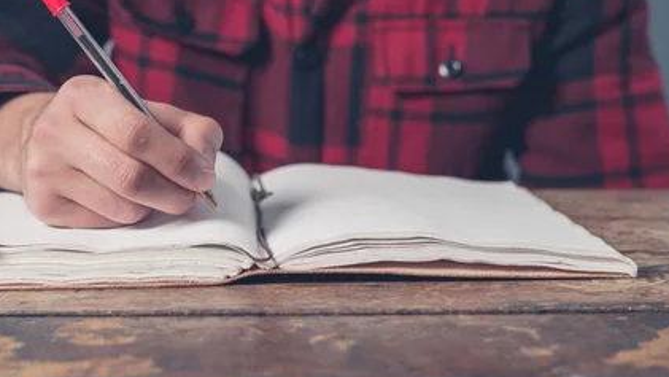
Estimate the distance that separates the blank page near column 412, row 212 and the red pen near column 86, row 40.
Around 0.152 m, point to point.
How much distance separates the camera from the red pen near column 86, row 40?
The depth is 0.565 m.
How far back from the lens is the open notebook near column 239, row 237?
Somewhere near 0.541 m.
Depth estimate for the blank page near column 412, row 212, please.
It's roughly 0.568 m from the lens.
